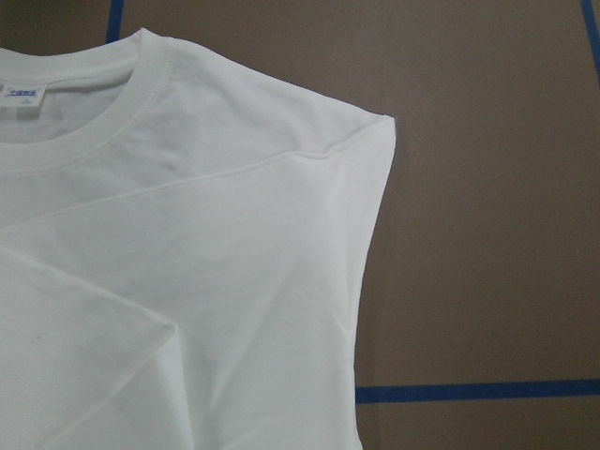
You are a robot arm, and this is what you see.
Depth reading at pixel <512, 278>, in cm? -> 30.3
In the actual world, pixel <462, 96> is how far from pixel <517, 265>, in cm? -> 13.8
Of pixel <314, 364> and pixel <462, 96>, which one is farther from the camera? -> pixel <462, 96>
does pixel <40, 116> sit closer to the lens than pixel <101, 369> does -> no
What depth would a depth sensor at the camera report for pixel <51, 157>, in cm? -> 30.9
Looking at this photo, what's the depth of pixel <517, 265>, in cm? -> 30.6
